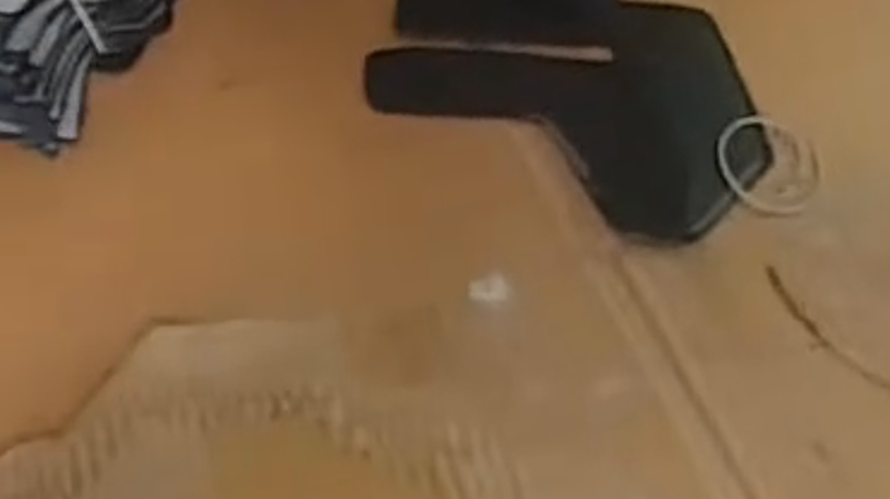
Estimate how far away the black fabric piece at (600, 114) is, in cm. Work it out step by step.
Opposite edges: (380, 49), (723, 218)
Real size ≈ 18.4 cm
Size in the image = √((723 - 380)² + (218 - 49)²) = 382 px
Focal length ≈ 1420 px
Depth = focal length × real size / size in the image = 1420 × 18.4 / 382 = 68.4 cm
